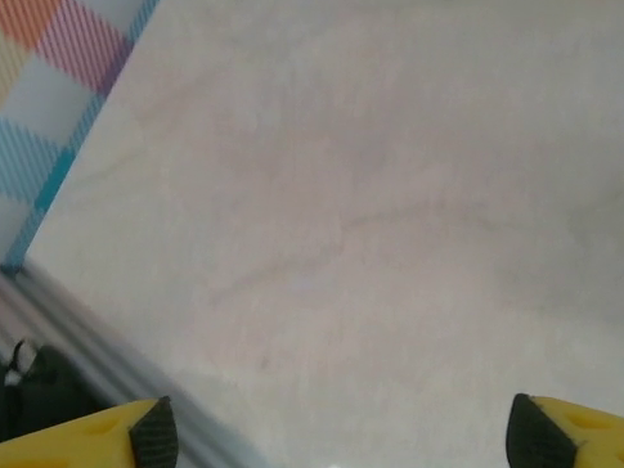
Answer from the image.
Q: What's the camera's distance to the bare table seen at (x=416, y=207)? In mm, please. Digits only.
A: 338
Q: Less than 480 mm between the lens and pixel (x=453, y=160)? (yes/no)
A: Yes.
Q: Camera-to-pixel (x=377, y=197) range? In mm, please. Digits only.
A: 358
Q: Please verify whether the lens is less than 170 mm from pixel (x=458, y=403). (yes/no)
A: No.
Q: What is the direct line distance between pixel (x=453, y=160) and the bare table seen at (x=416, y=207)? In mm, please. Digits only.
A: 40
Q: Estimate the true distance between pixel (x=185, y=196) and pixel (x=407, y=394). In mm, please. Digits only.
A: 286
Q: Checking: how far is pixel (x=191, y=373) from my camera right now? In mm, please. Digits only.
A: 404
